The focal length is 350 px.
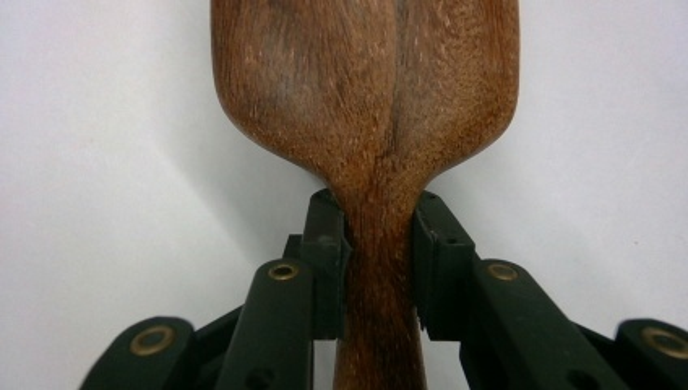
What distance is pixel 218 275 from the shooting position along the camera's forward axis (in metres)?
0.12

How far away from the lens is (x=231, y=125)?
5.18 inches

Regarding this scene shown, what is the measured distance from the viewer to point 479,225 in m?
0.14

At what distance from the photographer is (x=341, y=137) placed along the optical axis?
0.07 metres

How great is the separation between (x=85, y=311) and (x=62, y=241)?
2.5cm

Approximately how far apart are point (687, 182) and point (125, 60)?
0.766 feet

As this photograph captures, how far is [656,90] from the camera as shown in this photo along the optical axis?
0.16m

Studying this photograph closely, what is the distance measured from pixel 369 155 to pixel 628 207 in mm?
135

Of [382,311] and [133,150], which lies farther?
[133,150]

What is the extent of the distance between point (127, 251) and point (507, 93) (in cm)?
12.4

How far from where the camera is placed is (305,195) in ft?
0.42

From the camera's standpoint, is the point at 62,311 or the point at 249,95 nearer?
the point at 249,95

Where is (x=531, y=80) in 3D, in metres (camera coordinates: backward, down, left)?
(-0.151, -0.049, -0.081)

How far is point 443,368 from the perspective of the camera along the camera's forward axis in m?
0.12

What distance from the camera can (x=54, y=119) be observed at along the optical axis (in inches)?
4.90

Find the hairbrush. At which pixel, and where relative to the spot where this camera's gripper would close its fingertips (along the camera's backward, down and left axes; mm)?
(365, 104), offset (43, -24, 4)

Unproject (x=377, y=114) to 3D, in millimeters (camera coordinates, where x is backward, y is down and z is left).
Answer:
(-70, -16, -7)

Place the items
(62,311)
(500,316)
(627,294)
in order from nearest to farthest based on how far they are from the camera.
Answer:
(500,316) → (62,311) → (627,294)
